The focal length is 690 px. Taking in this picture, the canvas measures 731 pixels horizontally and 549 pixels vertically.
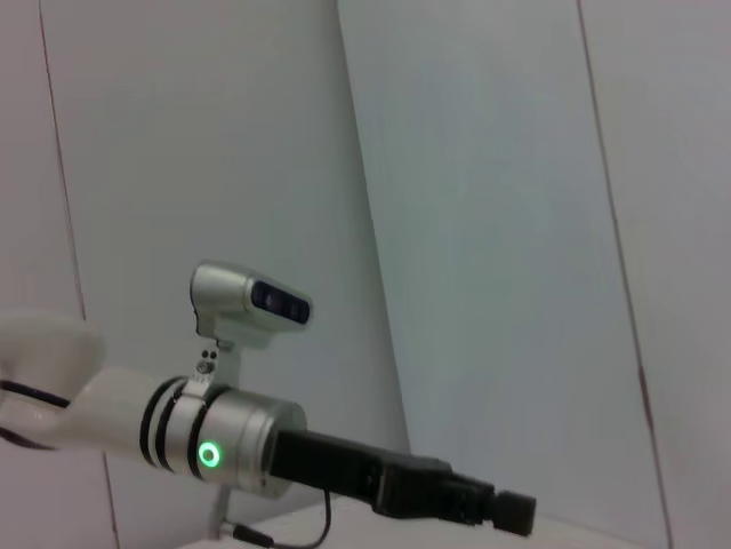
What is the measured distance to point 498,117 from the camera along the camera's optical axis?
68.3cm

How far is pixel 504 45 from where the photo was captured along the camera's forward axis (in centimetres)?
66.5

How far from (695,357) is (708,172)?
0.14 meters

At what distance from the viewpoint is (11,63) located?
74.3 cm

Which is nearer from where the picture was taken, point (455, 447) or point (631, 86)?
point (631, 86)

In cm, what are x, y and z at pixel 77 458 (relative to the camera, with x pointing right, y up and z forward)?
(-31.8, -19.5, 75.2)

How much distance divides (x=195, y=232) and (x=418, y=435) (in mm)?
372

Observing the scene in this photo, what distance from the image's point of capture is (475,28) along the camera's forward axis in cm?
69.8

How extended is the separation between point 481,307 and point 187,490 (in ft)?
1.30

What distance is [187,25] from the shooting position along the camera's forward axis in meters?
0.84

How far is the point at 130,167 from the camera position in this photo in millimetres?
793

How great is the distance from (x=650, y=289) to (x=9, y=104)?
0.66 meters

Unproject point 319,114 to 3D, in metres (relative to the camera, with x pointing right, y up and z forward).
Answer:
(-0.071, 0.213, 0.910)

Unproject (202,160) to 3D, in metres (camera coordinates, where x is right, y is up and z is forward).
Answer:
(-0.204, 0.139, 0.832)

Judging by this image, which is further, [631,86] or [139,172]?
[139,172]

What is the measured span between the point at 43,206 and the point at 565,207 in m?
0.54

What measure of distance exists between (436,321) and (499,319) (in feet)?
0.38

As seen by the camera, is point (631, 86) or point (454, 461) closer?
point (631, 86)

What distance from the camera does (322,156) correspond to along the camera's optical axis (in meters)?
0.91

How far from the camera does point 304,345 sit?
872mm

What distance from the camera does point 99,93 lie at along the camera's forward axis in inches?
30.85
